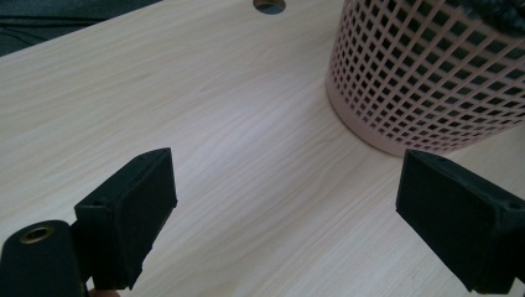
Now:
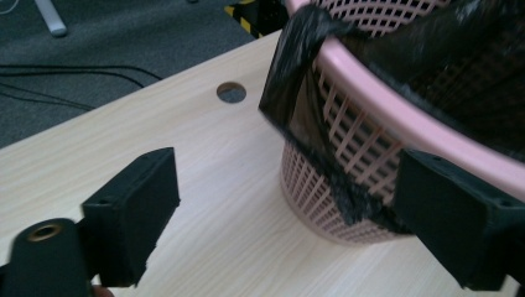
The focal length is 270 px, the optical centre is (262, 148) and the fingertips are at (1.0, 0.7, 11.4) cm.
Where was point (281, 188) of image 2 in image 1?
[328, 97]
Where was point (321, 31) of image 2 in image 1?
out of view
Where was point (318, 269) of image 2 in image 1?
[370, 180]
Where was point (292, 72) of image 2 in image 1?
out of view
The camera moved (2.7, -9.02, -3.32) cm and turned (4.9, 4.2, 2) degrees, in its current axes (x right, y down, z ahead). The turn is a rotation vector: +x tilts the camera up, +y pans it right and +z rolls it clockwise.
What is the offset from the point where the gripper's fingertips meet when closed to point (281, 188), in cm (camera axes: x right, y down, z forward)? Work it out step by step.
Match in image 1: (328, 97)
Lens distortion: small
With the camera's turn undone = (328, 97) rotated by (-4.9, -4.2, -2) degrees = (305, 119)
Parallax in y = 119 − 188 = -69 px
Pixels from centre = 119 − 148 = -29 px
Depth = (focal length × move down − pixels from centre × move ahead) / parallax = (270 × (-9.02) − (-29) × (-3.32)) / (-69) = (-2435.4 − 96.28) / (-69) = -2531.68 / (-69) = 36.7 cm
Right of the camera = (x − centre x) × depth / focal length = (281 − 262) × 36.7 / 270 = 2.6 cm
Down from the camera = (y − centre y) × depth / focal length = (188 − 148) × 36.7 / 270 = 5.4 cm
Offset = (right, down, depth) − fingertips = (2.6, 5.4, 36.7) − (1.0, 0.7, 11.4) = (1.6, 4.7, 25.3) cm
Between the fingers? no
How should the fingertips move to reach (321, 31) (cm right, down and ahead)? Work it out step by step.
Match in image 1: out of view, so can't triangulate
Depth by eye ≈ 15.0 cm
Right of the camera = (x − centre x) × depth / focal length = (321 − 262) × 15.0 / 270 = 3.3 cm
Down from the camera = (y − centre y) × depth / focal length = (31 − 148) × 15.0 / 270 = -6.5 cm
Offset = (right, down, depth) − fingertips = (3.3, -6.5, 15.0) − (1.0, 0.7, 11.4) = (2.3, -7.2, 3.6) cm
Between the fingers? no
